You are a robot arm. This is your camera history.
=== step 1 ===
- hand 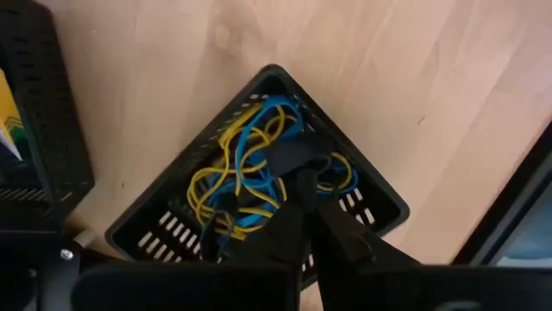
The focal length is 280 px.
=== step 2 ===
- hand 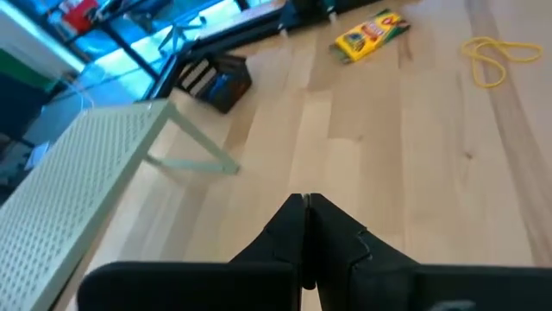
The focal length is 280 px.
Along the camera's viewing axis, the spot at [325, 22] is 54.7 centimetres out.
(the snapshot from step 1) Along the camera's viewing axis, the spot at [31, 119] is 15.7 centimetres out.
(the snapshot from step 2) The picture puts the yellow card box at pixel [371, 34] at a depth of 44.6 centimetres.
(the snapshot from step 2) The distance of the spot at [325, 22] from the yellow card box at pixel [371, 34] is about 13.4 centimetres.
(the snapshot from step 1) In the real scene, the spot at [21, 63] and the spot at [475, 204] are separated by 31.0 centimetres, point to point.
